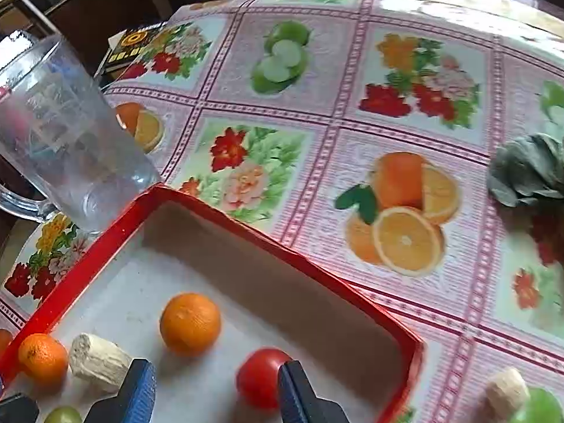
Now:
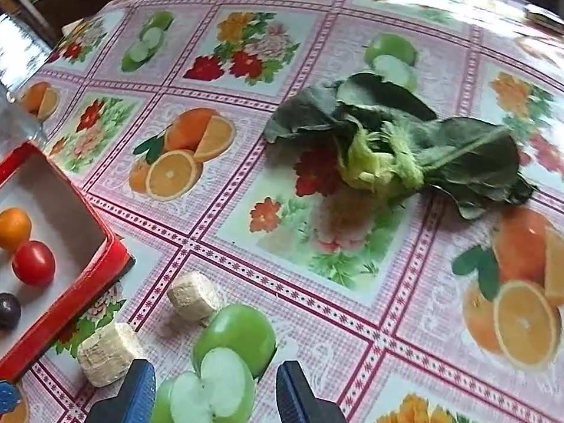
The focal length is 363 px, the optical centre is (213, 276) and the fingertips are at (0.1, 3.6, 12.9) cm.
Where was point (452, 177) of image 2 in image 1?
out of view
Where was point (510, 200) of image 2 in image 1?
out of view
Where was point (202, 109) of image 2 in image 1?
[405, 154]
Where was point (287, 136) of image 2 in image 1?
[524, 200]
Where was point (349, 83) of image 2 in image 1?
[563, 146]
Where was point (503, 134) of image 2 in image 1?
out of view
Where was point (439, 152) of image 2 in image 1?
out of view
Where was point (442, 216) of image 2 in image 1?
out of view
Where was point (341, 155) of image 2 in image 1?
out of view
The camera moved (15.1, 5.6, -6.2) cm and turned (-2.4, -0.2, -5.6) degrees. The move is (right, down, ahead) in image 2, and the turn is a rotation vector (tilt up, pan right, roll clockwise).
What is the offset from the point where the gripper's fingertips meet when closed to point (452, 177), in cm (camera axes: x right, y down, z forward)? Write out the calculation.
Same point in image 1: out of view, so can't triangulate
Depth ≈ 16.9 cm
Right of the camera ≈ 13.7 cm
Down from the camera ≈ -5.7 cm
From the fingertips = (right, down, depth) - fingertips = (13.7, -5.7, 16.9) - (0.1, 3.6, 12.9) = (13.6, -9.3, 4.0) cm
Would the fingertips close on that exact spot? no
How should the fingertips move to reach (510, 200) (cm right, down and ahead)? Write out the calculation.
Same point in image 1: out of view, so can't triangulate
Depth ≈ 15.1 cm
Right of the camera ≈ 16.9 cm
Down from the camera ≈ -4.3 cm
From the fingertips = (right, down, depth) - fingertips = (16.9, -4.3, 15.1) - (0.1, 3.6, 12.9) = (16.8, -7.9, 2.2) cm
Would the fingertips close on that exact spot? no
